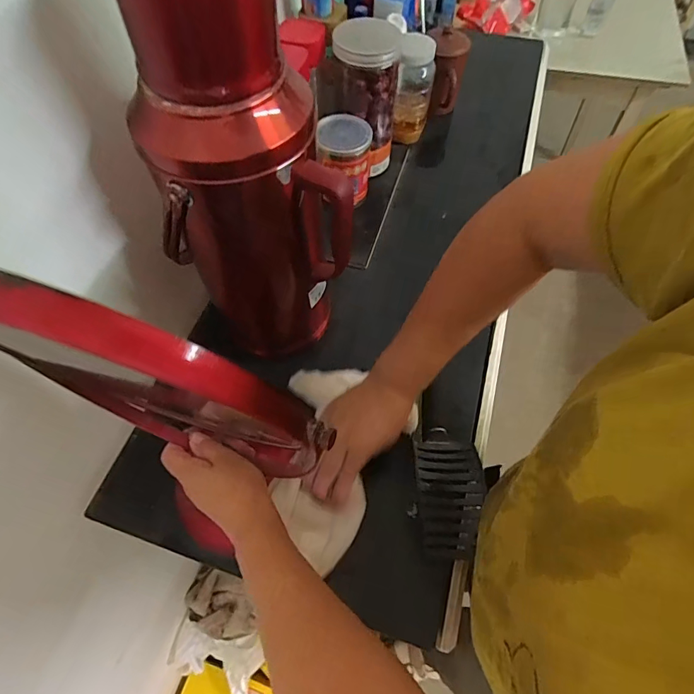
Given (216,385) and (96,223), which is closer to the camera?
(216,385)

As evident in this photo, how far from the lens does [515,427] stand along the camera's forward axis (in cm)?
174.1

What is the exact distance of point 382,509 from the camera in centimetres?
49.4

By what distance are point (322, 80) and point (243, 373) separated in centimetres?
57.6

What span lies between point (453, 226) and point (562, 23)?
33.66 inches

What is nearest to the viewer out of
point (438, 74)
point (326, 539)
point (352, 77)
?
point (326, 539)

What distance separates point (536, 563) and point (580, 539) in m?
0.05

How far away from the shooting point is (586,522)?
0.751 feet

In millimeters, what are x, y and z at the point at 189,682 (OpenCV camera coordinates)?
(-324, 691, 849)

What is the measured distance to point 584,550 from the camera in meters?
0.22

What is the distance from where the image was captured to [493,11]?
3.663 ft

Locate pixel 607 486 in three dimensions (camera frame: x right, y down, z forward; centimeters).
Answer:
(14.3, 7.6, 22.6)

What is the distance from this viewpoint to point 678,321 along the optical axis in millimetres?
228

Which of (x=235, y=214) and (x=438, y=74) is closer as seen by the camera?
(x=235, y=214)

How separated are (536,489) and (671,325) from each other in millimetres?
132

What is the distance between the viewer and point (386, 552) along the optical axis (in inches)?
18.84

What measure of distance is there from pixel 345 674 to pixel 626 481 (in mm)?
190

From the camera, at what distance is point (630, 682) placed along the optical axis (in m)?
0.17

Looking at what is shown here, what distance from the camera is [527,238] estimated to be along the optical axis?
1.078ft

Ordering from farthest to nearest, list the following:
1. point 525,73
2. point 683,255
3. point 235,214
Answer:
1. point 525,73
2. point 235,214
3. point 683,255

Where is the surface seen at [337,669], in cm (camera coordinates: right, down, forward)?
(-0.5, 18.7, 23.9)

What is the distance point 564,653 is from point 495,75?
124.4 centimetres
